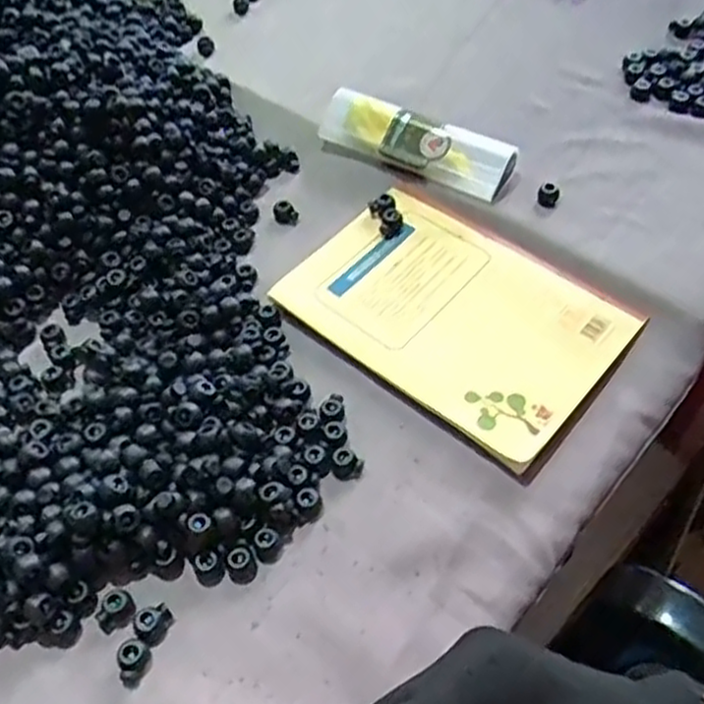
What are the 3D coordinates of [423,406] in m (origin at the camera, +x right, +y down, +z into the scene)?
(0.044, 0.033, 0.461)

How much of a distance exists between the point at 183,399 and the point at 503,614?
21.6 cm

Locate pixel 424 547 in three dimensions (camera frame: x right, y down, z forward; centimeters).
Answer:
(4.0, 10.7, 41.3)

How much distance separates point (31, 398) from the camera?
47.4 centimetres

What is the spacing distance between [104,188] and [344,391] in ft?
0.780

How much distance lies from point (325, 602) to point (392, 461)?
0.094 meters

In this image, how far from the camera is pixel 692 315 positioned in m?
0.478

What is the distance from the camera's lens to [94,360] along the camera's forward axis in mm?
489

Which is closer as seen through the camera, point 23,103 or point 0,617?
point 0,617

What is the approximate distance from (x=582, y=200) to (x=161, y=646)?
404mm

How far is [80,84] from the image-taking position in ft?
1.849

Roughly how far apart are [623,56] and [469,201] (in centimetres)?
22.6

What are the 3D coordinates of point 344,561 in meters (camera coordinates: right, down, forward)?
(-0.004, 0.114, 0.409)

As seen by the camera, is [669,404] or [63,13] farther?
[63,13]

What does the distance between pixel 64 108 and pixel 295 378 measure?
0.273 metres

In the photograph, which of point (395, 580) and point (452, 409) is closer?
point (395, 580)

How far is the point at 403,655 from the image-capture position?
0.375 m

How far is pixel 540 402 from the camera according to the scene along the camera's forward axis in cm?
45.0

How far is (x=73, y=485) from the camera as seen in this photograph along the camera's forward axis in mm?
416

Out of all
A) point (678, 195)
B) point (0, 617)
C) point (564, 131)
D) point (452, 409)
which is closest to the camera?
point (0, 617)

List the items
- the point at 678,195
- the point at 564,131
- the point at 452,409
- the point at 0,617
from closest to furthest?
the point at 0,617 → the point at 452,409 → the point at 678,195 → the point at 564,131

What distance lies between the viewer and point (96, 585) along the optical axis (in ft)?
1.315

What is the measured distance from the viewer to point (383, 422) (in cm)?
46.6
